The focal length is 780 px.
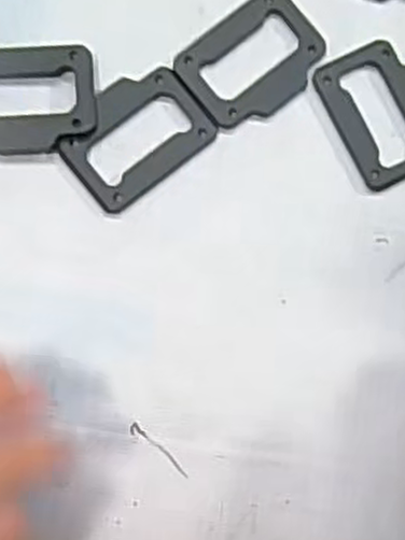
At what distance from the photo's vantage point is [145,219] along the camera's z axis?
0.941ft

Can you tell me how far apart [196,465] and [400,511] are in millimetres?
76

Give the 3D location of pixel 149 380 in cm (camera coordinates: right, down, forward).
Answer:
(-1.9, 3.9, 27.6)

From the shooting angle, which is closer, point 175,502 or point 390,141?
point 175,502

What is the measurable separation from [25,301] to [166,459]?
0.245 ft

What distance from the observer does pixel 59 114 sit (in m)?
0.29

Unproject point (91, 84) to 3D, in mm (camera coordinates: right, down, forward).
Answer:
(-40, -66, 291)

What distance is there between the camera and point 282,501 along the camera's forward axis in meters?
0.27

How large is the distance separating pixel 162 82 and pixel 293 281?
8.7cm

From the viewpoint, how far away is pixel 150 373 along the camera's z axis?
0.908 feet

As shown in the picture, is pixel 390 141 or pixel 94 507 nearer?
pixel 94 507

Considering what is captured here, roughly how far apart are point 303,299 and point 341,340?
20 millimetres

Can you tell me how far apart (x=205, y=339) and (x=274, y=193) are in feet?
0.20

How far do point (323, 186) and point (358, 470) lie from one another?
4.14 inches

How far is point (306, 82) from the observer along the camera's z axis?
0.983 ft

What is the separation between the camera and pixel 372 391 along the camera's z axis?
0.28 meters

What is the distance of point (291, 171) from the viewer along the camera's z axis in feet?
0.96

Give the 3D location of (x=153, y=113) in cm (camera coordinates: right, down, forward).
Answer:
(-1.8, -5.6, 29.3)

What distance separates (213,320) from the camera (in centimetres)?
28.2

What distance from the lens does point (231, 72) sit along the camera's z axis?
0.975 ft
